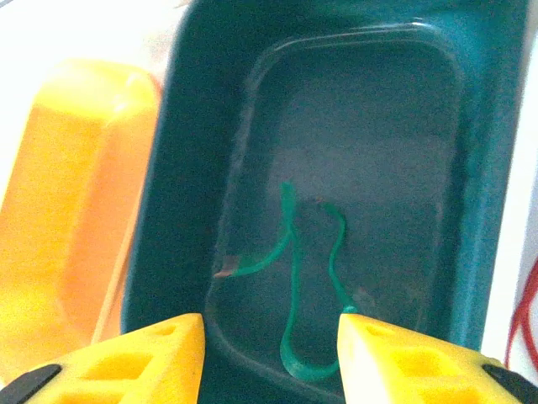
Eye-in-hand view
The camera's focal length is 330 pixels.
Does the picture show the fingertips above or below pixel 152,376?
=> above
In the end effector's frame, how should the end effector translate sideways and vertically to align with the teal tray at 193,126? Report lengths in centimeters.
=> left by 5 centimeters, up by 3 centimeters
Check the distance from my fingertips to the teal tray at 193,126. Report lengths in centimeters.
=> roughly 14 centimeters
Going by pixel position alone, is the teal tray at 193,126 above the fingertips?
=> yes
